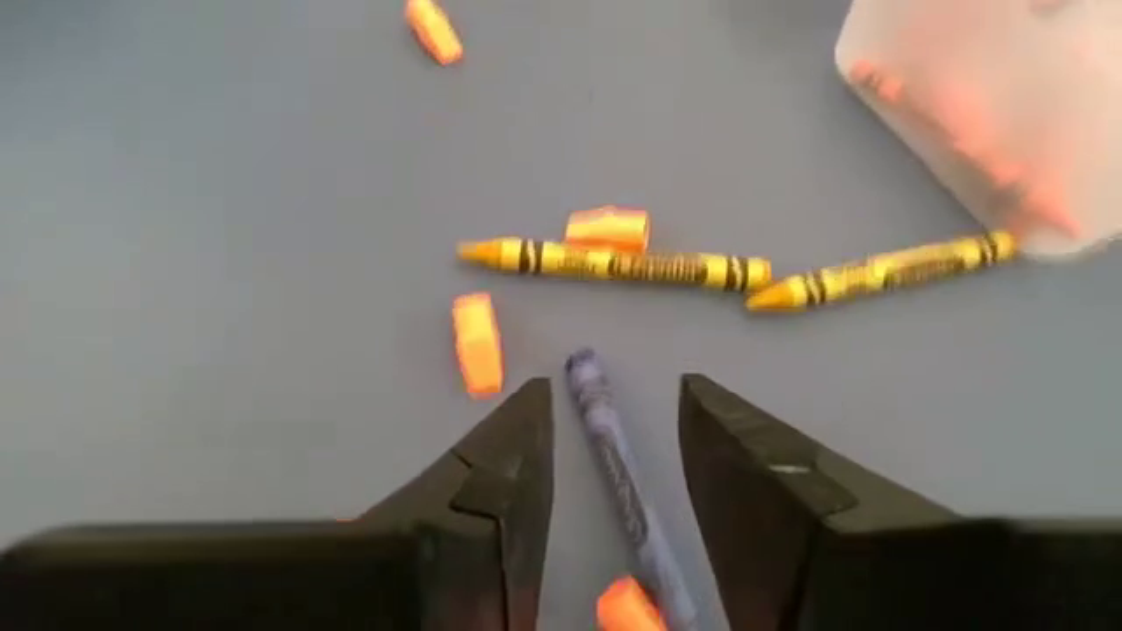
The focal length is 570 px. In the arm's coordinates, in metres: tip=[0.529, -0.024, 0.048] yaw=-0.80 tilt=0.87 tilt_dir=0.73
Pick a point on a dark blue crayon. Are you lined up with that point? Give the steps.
Dark blue crayon: at (603, 446)
Going straight down, the gripper lands at: (592, 468)
Offset right in the image ≈ 0.002 m
Offset up in the image ≈ 0.005 m
Image right, in the arm's axes = (cos(yaw), sin(yaw)) = (cos(-0.80), sin(-0.80)) = (0.697, -0.717)
Image up, in the arm's axes = (-sin(yaw), cos(yaw)) = (0.717, 0.697)
Move = offset right * image right + offset up * image up = 0.002 * (0.697, -0.717) + 0.005 * (0.717, 0.697) = (0.005, 0.002) m
Target = tip + move = (0.529, -0.024) + (0.005, 0.002) = (0.534, -0.022) m
Distance to move = sqrt(0.005^2 + 0.002^2) = 0.005 m
Lined up (within 0.02 m)? 0.005 < 0.02, so yes
